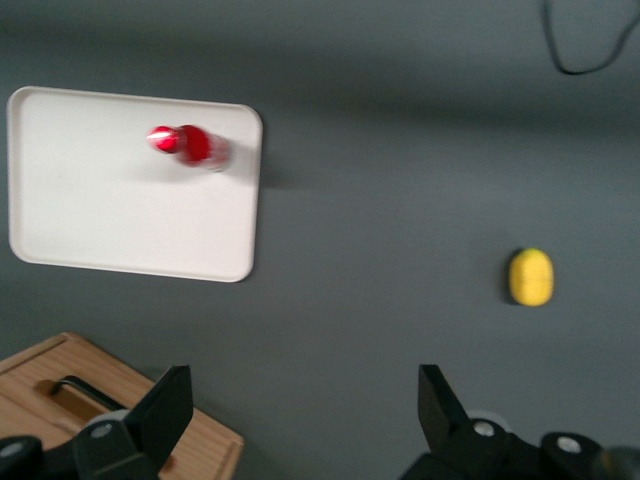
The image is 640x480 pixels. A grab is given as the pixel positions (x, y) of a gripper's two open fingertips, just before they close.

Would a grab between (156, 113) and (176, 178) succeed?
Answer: Yes

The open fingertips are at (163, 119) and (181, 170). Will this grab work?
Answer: Yes

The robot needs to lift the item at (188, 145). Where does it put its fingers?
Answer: [[183, 173], [185, 112]]

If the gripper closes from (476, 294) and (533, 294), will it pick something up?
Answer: No

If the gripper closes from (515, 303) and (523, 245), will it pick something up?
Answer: Yes

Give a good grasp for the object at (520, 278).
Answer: [[499, 275], [555, 277]]

